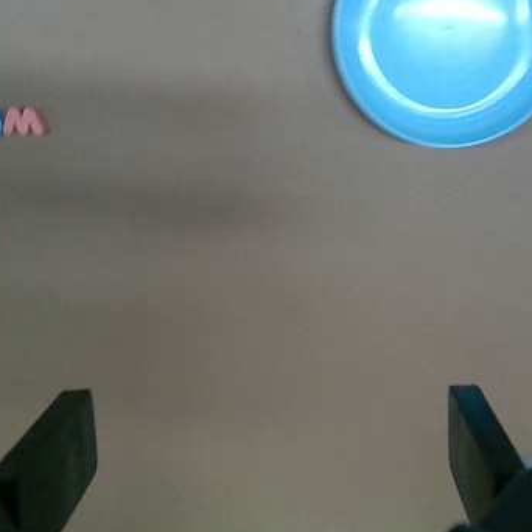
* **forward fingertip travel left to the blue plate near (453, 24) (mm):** 365
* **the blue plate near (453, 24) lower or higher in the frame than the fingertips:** higher
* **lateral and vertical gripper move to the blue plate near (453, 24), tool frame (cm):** right 13.4, up 14.8
